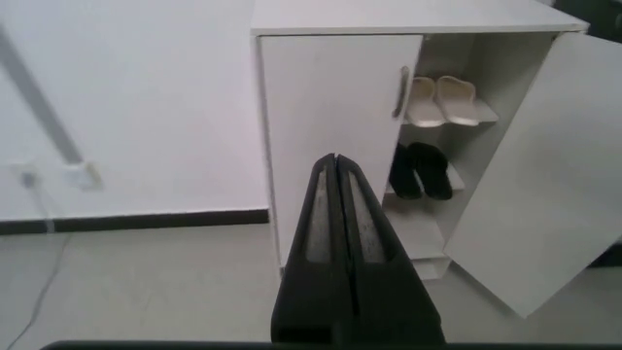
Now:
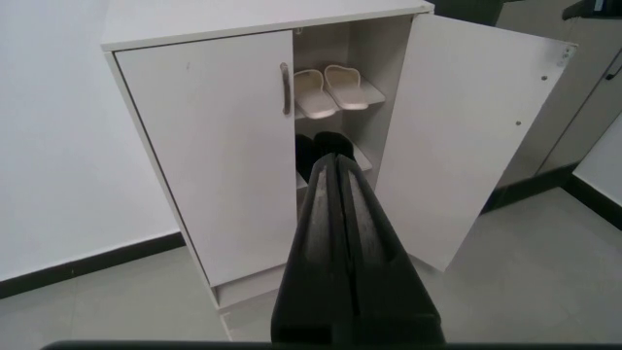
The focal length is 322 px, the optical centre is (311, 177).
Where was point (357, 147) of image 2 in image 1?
[451, 164]
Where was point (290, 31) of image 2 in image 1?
[420, 36]
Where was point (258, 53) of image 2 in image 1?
[384, 54]
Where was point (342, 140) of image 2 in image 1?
[436, 154]
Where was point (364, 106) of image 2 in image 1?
[475, 123]
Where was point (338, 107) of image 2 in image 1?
[446, 119]
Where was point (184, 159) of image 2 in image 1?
[290, 143]
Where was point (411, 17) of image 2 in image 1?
[555, 34]
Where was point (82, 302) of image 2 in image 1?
[168, 251]
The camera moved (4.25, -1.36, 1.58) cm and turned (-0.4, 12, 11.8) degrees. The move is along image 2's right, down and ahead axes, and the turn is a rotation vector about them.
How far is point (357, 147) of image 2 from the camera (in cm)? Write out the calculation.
Same point in image 1: (451, 164)
Lens distortion: small
Corrected for the turn = (451, 164) rotated by (0.4, -12, -11.8) degrees = (372, 143)
Disparity in x = 372 - 357 = 15 px
Pixels from centre = 372 - 311 = 61 px
Depth = (focal length * move right - pixels from centre * move ahead) / disparity = (322 * 4.25 - 61 * 1.58) / 15 = (1368.5 - 96.38) / 15 = 1272.12 / 15 = 84.8 cm
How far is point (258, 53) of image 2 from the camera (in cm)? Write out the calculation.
Same point in image 1: (384, 54)
Lens distortion: small
Corrected for the turn = (384, 54) rotated by (0.4, -12, -11.8) degrees = (290, 48)
Disparity in x = 290 - 258 = 32 px
Pixels from centre = 290 - 311 = -21 px
Depth = (focal length * move right - pixels from centre * move ahead) / disparity = (322 * 4.25 - (-21) * 1.58) / 32 = (1368.5 - (-33.18)) / 32 = 1401.68 / 32 = 43.8 cm
